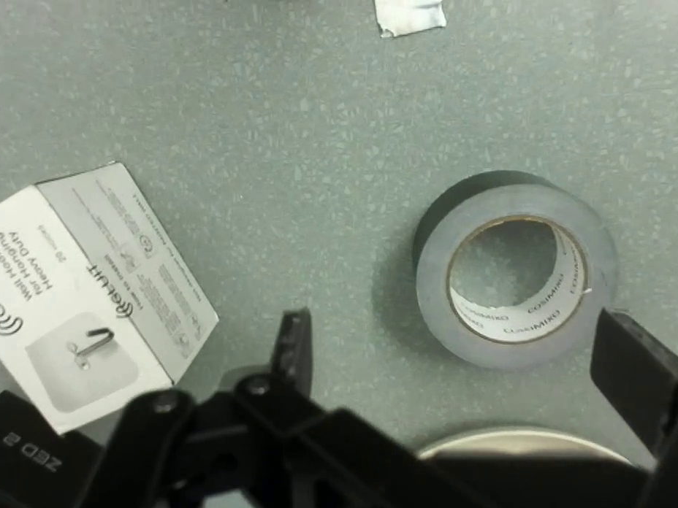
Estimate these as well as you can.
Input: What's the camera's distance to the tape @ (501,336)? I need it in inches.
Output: 13.2
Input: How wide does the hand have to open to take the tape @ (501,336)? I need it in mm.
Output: 114
